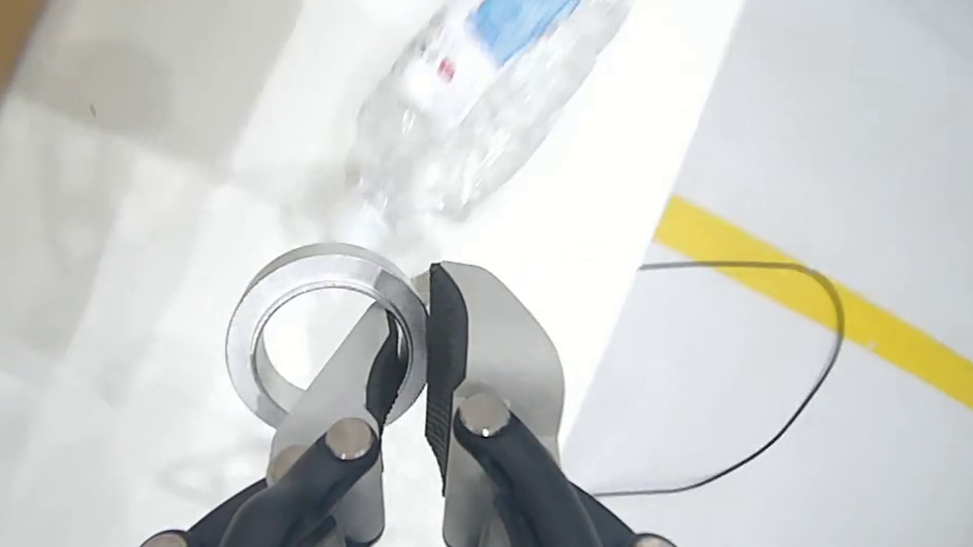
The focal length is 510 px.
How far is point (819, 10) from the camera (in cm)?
105.4
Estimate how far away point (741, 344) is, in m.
1.000
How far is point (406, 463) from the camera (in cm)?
27.0
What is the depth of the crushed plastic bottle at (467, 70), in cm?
24.1
